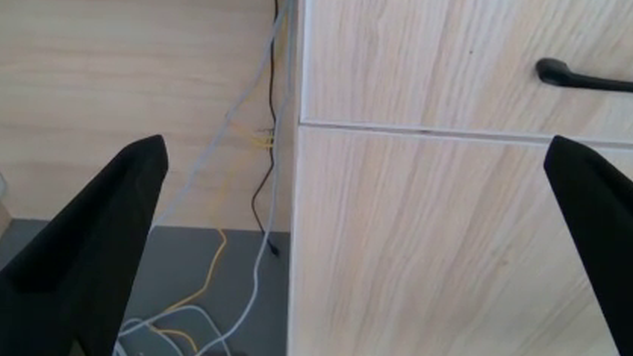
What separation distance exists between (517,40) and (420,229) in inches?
8.07

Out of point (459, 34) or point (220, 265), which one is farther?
point (220, 265)

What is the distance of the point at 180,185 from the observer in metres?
1.177

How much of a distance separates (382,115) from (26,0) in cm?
76.0

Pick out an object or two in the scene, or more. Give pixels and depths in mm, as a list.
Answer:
- drawer handle (629, 82): 331 mm

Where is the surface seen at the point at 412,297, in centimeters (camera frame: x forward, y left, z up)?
(56.6, -10.7, -13.4)

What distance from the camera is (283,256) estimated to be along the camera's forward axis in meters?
1.234

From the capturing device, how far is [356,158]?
0.409 meters

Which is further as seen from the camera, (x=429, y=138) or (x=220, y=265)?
(x=220, y=265)

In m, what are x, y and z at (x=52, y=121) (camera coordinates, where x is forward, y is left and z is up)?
(1.054, 0.539, 0.113)

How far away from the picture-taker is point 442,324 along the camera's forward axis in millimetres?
610

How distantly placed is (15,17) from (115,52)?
168 millimetres

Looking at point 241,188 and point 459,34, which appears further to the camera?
point 241,188

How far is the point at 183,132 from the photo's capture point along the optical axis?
105.4 centimetres

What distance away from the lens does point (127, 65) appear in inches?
37.09

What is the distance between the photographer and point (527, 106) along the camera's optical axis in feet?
1.198

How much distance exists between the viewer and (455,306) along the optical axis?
1.895 ft

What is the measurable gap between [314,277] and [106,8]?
0.612 m
